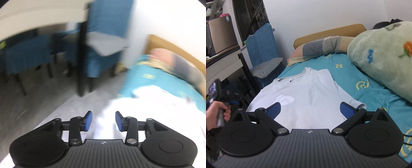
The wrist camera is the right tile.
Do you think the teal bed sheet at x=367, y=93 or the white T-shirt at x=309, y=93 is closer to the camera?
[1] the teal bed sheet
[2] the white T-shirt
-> 1
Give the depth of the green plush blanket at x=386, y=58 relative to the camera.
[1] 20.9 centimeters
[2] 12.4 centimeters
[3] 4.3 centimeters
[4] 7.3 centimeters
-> 1
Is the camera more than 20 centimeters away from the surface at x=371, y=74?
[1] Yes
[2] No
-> 1
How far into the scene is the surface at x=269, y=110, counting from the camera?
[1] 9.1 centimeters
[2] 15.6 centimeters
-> 1
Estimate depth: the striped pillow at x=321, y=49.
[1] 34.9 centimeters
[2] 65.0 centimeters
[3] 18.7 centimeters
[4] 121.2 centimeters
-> 2
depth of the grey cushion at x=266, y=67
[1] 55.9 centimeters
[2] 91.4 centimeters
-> 2
